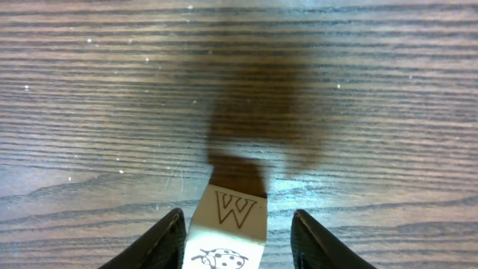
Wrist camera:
In the wrist camera image, what side-to-side and up-down translation aligns the tool tip with the dark drawing @ (221,258)?
Left by 0.006 metres; down by 0.010 metres

